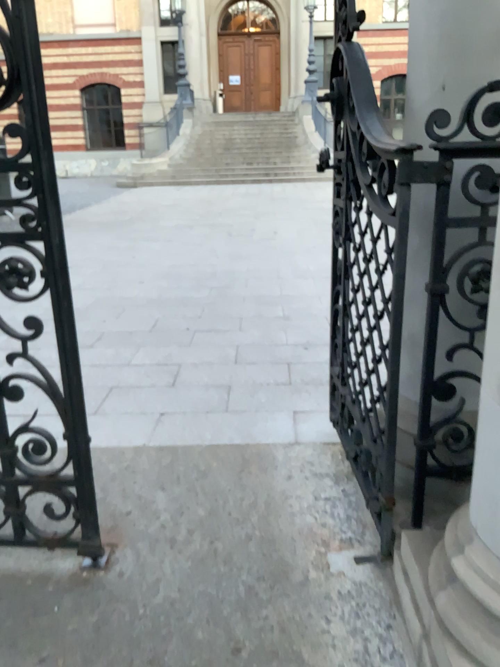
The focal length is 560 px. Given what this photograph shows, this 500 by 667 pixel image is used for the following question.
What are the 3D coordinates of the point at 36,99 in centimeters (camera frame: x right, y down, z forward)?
(-47, -50, 123)

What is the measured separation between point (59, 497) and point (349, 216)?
1.22 m

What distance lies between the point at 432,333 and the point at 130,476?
3.74 feet

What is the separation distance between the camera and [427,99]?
4.92ft

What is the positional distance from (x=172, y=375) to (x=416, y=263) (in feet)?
5.39

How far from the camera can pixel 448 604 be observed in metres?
1.13

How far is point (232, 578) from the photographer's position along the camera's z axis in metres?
1.50

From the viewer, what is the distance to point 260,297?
432 centimetres

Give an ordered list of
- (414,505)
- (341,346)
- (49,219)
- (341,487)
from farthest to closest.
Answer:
(341,346) → (341,487) → (414,505) → (49,219)

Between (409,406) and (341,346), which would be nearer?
(409,406)

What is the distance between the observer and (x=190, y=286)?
466cm

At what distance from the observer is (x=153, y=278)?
4.94 metres

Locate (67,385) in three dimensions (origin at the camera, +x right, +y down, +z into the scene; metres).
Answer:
(-0.44, 0.15, 1.37)

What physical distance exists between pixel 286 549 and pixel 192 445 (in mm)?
707

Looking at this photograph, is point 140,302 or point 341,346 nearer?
point 341,346

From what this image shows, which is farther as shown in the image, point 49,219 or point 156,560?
point 156,560

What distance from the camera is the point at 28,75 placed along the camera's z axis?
3.99 feet

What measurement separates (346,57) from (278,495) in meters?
1.37

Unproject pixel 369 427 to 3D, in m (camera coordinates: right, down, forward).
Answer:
(0.34, 0.28, 1.56)

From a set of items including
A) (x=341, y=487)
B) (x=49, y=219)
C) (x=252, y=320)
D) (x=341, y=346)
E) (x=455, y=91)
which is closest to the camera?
(x=49, y=219)

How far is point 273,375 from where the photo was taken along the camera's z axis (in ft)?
9.48

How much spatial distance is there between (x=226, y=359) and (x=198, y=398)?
0.52 meters

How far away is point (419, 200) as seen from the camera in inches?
60.9
